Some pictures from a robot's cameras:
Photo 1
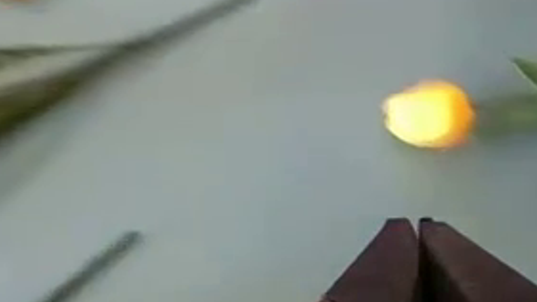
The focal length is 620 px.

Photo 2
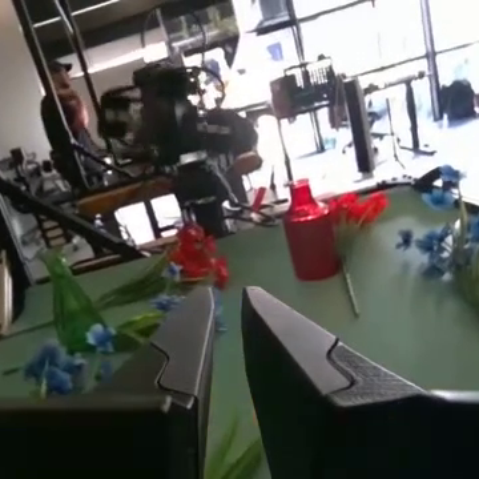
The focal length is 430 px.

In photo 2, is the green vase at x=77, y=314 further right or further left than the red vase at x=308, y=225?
Left.
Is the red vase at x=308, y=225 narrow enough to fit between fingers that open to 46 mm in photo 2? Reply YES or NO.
NO.
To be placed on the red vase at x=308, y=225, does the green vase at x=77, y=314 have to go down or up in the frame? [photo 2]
Up.
